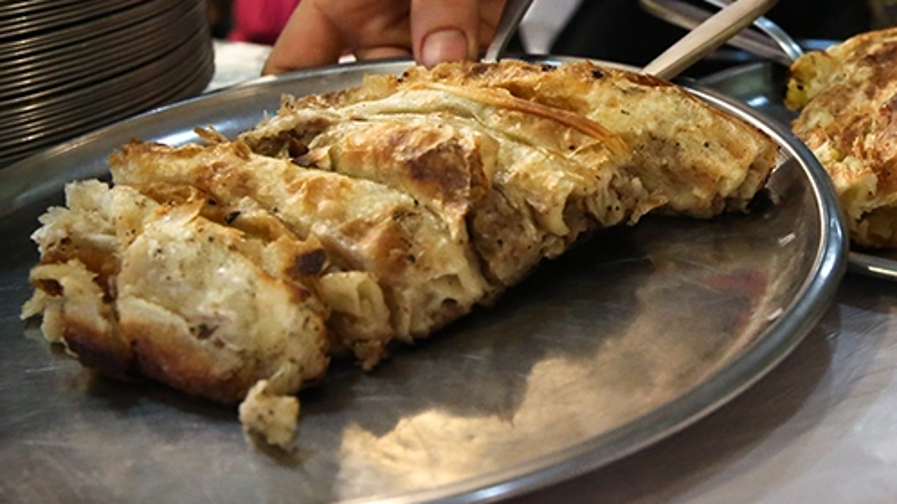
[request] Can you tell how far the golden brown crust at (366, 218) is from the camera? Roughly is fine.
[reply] 52 cm.
